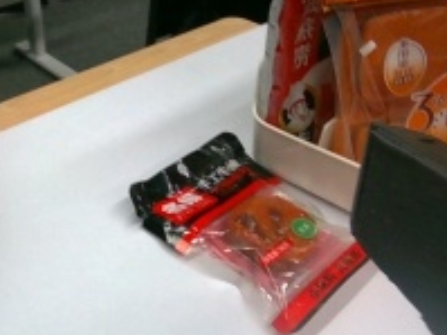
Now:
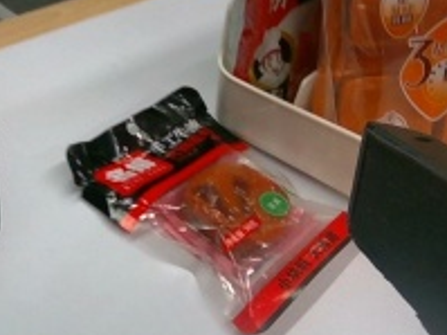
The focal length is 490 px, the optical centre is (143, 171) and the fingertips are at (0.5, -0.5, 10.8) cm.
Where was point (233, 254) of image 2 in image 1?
[270, 269]
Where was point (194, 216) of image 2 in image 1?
[236, 240]
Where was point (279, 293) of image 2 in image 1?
[309, 300]
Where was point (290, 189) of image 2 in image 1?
[318, 216]
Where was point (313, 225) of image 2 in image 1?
[338, 246]
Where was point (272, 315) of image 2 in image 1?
[304, 318]
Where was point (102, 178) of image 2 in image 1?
[159, 211]
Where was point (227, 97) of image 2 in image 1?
[261, 140]
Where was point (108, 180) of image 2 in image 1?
[164, 212]
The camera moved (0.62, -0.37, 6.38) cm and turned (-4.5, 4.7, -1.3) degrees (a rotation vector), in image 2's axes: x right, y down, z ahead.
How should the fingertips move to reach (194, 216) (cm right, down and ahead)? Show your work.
Same point in image 1: (236, 240)
Lens distortion: small
With the camera's turn undone = (236, 240) rotated by (4.5, -4.7, 1.3) degrees = (193, 202)
Parallax in y = 202 - 216 = -14 px
Pixels from centre = 202 - 171 = 31 px
Depth = (focal length * move down - pixels from centre * move ahead) / parallax = (490 * (-0.37) - 31 * 6.38) / (-14) = (-181.3 - 197.78) / (-14) = -379.08 / (-14) = 27.1 cm
Right of the camera = (x - centre x) * depth / focal length = (194 - 143) * 27.1 / 490 = 2.8 cm
Down from the camera = (y - centre y) * depth / focal length = (216 - 171) * 27.1 / 490 = 2.5 cm
Offset = (right, down, depth) - fingertips = (2.8, 2.5, 27.1) - (0.5, -0.5, 10.8) = (2.3, 3.0, 16.3) cm
Between the fingers? no
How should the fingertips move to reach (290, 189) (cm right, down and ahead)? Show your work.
Same point in image 1: (318, 216)
Lens distortion: small, but the point shifts too little to triangulate reliably
Depth ≈ 30.6 cm
Right of the camera = (x - centre x) * depth / focal length = (290 - 143) * 30.6 / 490 = 9.2 cm
Down from the camera = (y - centre y) * depth / focal length = (189 - 171) * 30.6 / 490 = 1.1 cm
Offset = (right, down, depth) - fingertips = (9.2, 1.1, 30.6) - (0.5, -0.5, 10.8) = (8.7, 1.6, 19.8) cm
Between the fingers? no
